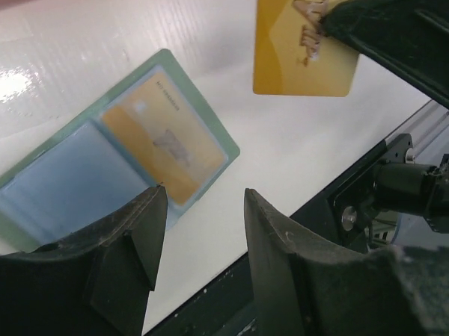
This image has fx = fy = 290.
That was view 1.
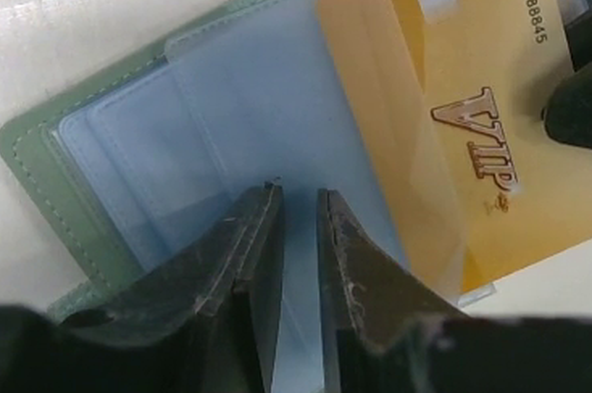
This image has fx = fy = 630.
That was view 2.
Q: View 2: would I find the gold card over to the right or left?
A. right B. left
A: A. right
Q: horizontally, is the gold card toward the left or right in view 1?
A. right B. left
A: B. left
